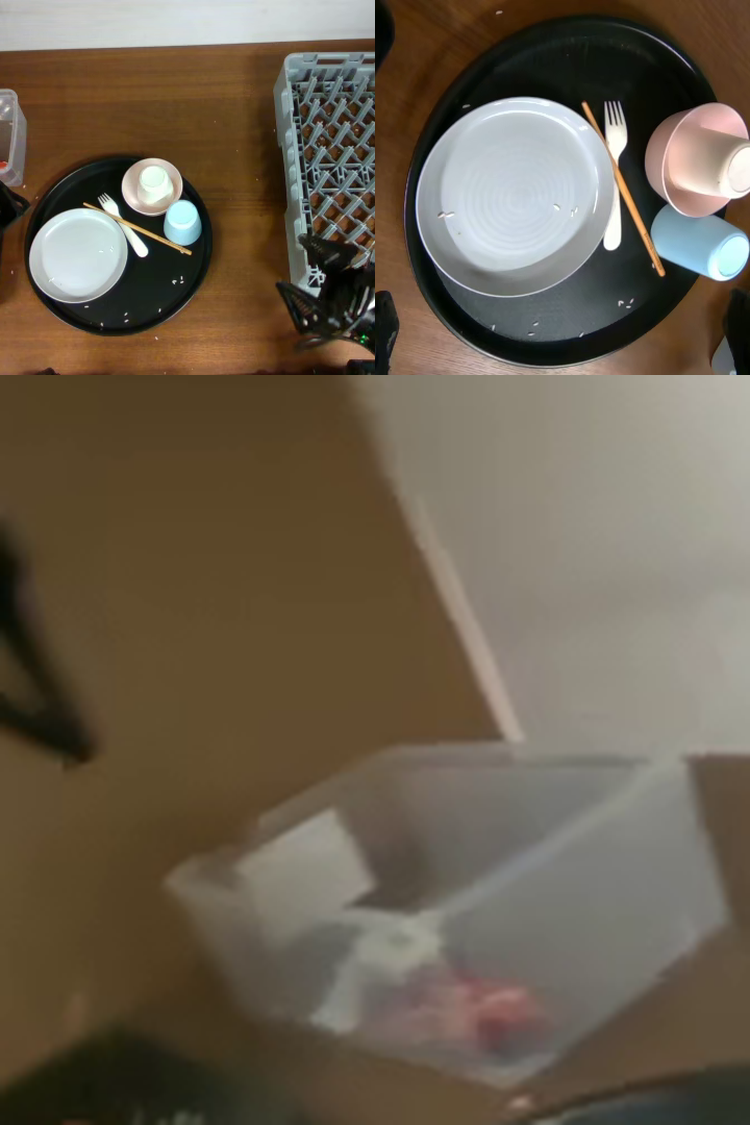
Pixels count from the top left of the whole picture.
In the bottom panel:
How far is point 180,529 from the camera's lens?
104.3 cm

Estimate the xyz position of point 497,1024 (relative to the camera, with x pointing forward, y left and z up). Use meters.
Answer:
(0.675, -0.057, -0.124)

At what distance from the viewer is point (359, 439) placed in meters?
1.119

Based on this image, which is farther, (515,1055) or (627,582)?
(627,582)

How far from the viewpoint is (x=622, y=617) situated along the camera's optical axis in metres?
1.013

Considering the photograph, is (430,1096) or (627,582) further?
(627,582)

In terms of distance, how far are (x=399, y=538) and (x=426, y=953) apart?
0.535m

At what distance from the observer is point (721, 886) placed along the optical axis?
740 mm

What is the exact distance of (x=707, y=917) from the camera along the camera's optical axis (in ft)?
2.406

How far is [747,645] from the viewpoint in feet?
3.036

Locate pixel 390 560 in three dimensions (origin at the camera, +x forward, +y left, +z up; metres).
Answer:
(1.138, -0.013, 0.151)

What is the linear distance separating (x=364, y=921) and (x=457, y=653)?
0.499 metres

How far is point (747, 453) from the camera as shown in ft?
2.778

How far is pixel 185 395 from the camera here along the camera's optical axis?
1.041 metres

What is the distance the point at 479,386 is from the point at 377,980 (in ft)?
1.556

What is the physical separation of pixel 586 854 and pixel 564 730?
45.0 cm
